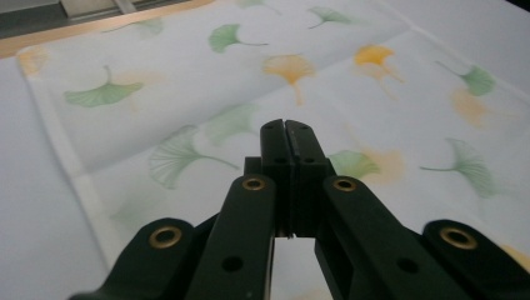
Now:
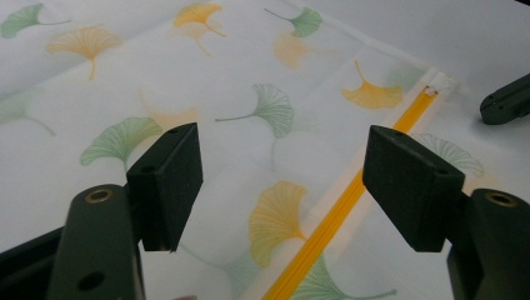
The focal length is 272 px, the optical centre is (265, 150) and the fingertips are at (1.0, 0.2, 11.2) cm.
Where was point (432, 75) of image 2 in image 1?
out of view
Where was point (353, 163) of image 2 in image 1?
out of view
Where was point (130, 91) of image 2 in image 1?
[337, 123]
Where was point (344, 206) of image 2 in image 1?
out of view
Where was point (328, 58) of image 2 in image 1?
[507, 122]
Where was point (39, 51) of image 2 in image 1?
[249, 70]
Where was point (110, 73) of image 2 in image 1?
[313, 101]
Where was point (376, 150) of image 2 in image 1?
out of view
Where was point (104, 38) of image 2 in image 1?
[303, 66]
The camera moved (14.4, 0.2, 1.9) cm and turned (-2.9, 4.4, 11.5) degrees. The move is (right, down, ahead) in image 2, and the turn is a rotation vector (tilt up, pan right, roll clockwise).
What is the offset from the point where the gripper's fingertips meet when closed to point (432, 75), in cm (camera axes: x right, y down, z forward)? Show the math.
Match in image 1: out of view, so can't triangulate
Depth ≈ 25.0 cm
Right of the camera ≈ 15.5 cm
Down from the camera ≈ -7.0 cm
From the fingertips = (right, down, depth) - fingertips = (15.5, -7.0, 25.0) - (1.0, 0.2, 11.2) = (14.5, -7.2, 13.8) cm
Would the fingertips close on that exact spot? no
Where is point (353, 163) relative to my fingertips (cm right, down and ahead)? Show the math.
Match in image 1: out of view, so can't triangulate
Depth ≈ 19.4 cm
Right of the camera = (x - centre x) · depth / focal length = (353 - 265) · 19.4 / 272 = 6.3 cm
Down from the camera = (y - centre y) · depth / focal length = (163 - 150) · 19.4 / 272 = 0.9 cm
From the fingertips = (right, down, depth) - fingertips = (6.3, 0.9, 19.4) - (1.0, 0.2, 11.2) = (5.3, 0.7, 8.2) cm
Would the fingertips close on that exact spot? no
